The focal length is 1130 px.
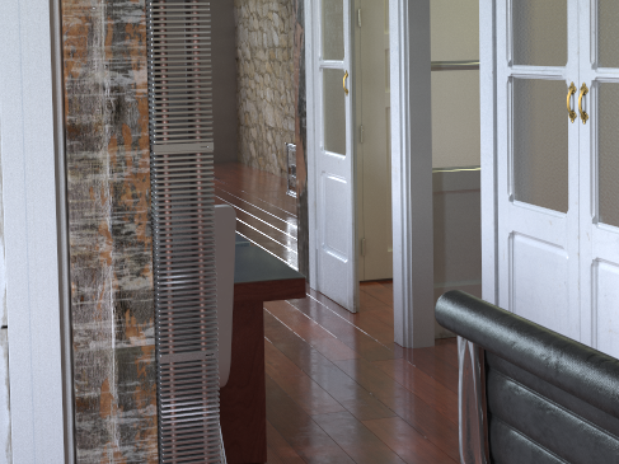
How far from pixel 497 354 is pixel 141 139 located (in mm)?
1163

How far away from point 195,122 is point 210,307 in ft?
1.15

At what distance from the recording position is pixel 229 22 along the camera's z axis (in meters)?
11.9

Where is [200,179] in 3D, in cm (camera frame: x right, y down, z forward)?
(-20, -10, 210)

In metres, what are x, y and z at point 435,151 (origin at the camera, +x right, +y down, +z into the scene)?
(0.53, -0.34, 4.78)

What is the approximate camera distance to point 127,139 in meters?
2.07

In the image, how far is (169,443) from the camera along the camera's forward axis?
2164 millimetres

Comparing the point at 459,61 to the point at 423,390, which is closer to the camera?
the point at 423,390

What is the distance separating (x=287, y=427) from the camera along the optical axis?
3.83 metres

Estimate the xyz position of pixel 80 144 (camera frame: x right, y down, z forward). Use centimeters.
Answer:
(-42, -16, 205)

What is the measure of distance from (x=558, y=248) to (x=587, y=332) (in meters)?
0.29

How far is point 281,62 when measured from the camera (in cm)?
1039

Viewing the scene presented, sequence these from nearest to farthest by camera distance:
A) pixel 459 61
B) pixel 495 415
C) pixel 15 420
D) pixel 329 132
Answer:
1. pixel 495 415
2. pixel 15 420
3. pixel 459 61
4. pixel 329 132

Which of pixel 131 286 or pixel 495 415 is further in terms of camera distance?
pixel 131 286

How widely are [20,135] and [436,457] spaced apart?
1.98m

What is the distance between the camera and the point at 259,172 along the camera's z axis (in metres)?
11.1

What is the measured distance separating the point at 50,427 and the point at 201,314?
347mm

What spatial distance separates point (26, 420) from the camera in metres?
2.11

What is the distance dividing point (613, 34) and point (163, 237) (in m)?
1.66

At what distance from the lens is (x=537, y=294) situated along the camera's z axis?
3.71 metres

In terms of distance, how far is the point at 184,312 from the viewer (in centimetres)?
215

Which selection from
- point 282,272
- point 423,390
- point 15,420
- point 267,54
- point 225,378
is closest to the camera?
point 15,420

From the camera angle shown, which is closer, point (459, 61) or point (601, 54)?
point (601, 54)
